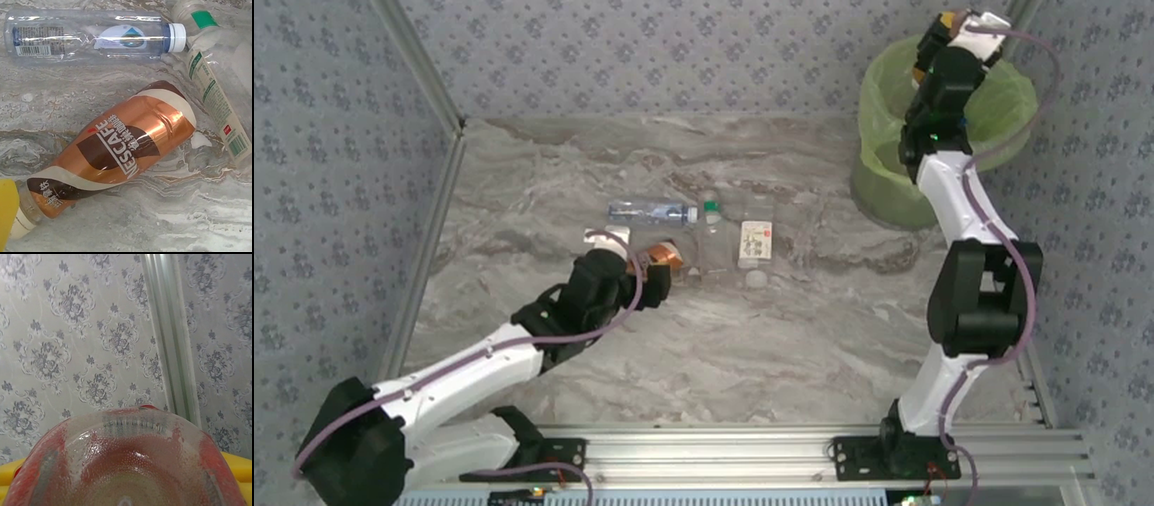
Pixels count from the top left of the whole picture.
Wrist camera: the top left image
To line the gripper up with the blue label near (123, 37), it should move 19 millimetres to the left and 17 millimetres up.
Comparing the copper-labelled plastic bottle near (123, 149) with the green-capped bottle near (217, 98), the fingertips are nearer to the copper-labelled plastic bottle.
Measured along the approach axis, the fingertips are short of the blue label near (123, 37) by 188 millimetres.
